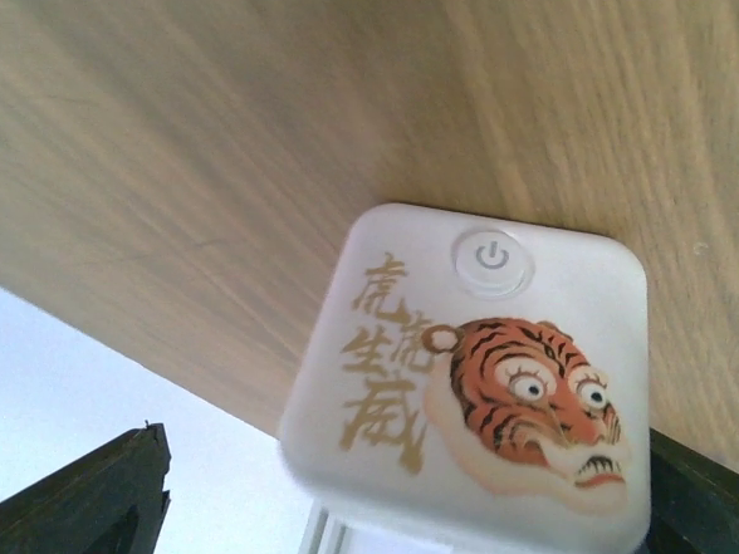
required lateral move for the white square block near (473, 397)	right
